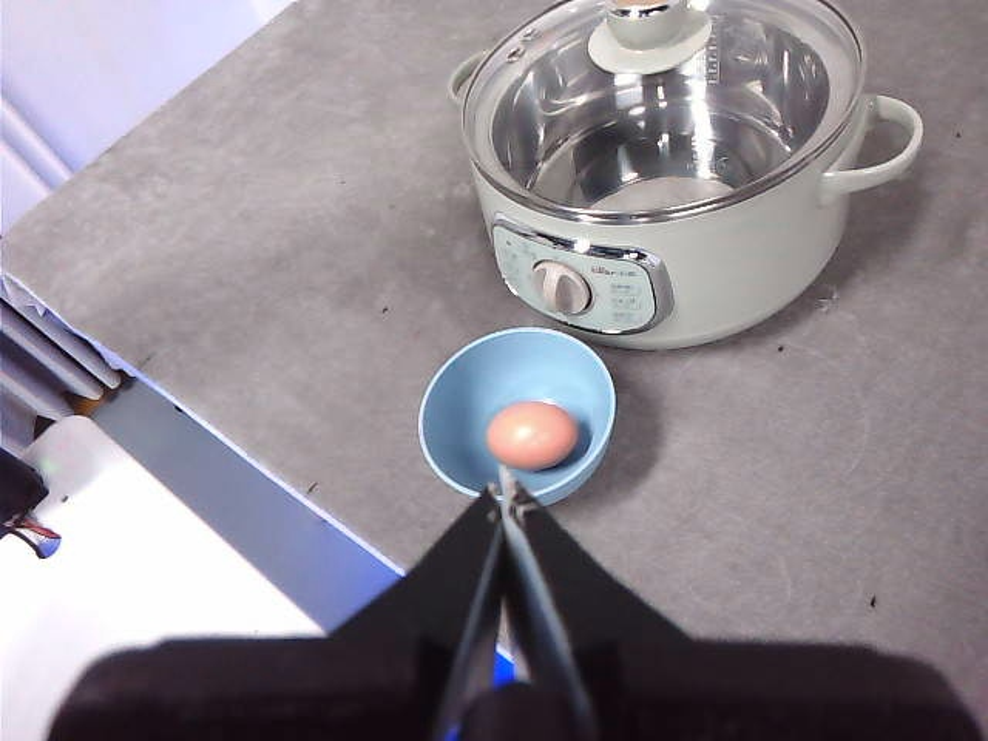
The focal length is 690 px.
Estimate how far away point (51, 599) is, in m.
0.501
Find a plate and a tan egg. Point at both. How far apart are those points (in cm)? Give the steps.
Plate: at (463, 417), depth ~ 45.0 cm
Tan egg: at (533, 436), depth ~ 42.1 cm
Gap across the image ~ 4.5 cm
Depth gap = 45.0 - 42.1 = 2.9 cm
Straight-line distance = sqrt(gap across the image**2 + depth gap**2) = sqrt(4.5**2 + 2.9**2) = 5.4 cm
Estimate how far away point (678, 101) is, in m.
0.501
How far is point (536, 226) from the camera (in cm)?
40.4
